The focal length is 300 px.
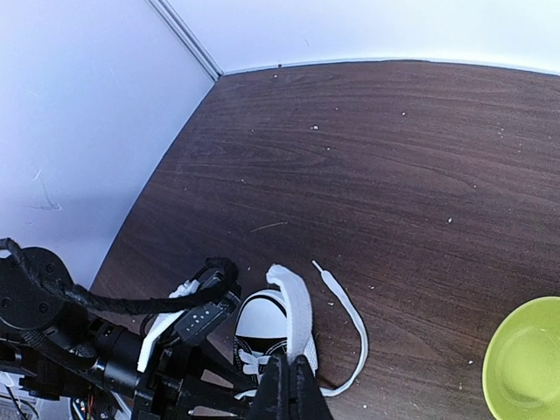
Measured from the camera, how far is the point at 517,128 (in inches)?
11.59

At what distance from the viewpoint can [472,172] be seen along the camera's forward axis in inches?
11.89

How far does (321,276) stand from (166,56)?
643 millimetres

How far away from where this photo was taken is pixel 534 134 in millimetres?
278

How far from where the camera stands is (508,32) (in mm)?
303

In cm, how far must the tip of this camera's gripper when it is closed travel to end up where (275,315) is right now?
20.5

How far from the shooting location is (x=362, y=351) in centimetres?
26.7

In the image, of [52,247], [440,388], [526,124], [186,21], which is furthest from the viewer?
[186,21]

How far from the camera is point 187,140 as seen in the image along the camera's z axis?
0.616 m

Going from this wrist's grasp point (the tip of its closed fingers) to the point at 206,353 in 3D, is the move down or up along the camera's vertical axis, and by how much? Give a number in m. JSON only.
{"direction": "down", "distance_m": 0.067}

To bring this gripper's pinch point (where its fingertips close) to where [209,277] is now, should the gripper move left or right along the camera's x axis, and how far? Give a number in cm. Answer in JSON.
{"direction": "left", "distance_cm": 5.1}

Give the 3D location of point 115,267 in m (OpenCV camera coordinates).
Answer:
(-0.338, 0.118, 0.520)

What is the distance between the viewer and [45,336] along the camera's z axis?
0.130 m

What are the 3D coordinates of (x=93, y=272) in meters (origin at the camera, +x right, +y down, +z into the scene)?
(-0.438, 0.148, 0.574)

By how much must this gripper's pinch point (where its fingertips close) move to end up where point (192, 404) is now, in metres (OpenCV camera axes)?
(-0.067, 0.085, 0.081)

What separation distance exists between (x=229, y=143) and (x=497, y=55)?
499mm

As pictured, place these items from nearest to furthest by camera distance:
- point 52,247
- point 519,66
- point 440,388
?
point 440,388, point 519,66, point 52,247

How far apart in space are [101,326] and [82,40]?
1.937ft

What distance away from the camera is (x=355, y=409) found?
23.8cm

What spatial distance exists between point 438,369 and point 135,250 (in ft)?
1.711

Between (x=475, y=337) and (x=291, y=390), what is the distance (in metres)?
0.246

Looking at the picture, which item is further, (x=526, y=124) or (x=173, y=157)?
(x=173, y=157)

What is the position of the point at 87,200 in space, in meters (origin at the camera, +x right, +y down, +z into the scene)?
(-0.427, -0.016, 0.549)

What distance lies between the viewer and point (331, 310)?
305mm

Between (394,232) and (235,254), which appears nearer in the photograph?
(394,232)

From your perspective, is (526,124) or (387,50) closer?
(526,124)

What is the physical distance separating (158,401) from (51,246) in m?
0.520
